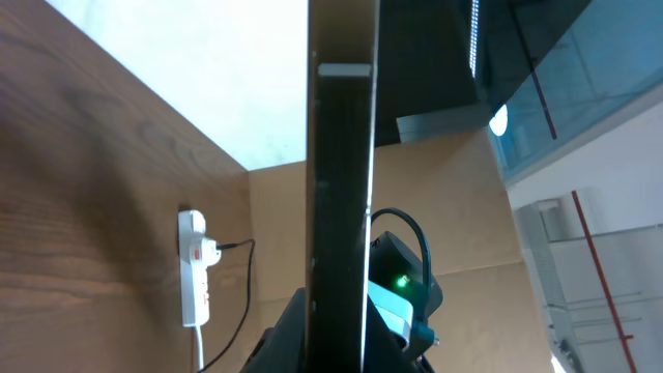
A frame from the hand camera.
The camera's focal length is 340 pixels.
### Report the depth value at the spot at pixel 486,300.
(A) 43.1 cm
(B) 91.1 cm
(B) 91.1 cm

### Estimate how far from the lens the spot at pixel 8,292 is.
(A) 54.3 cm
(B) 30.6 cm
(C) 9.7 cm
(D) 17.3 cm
(B) 30.6 cm

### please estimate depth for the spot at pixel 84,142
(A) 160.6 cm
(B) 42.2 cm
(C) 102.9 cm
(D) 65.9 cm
(B) 42.2 cm

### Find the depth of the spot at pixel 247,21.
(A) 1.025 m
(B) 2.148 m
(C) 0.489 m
(C) 0.489 m

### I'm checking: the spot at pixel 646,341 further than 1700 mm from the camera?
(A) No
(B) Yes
(B) Yes

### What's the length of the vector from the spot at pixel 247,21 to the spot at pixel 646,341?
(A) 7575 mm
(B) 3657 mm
(B) 3657 mm

